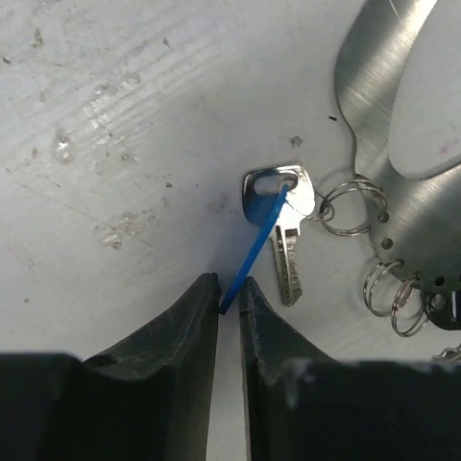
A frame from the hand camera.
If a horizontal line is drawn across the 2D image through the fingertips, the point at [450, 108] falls above it.
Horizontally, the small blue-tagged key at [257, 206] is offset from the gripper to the right.
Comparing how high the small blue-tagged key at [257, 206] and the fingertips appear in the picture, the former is higher.
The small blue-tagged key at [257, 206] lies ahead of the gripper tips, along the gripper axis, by 16 mm.
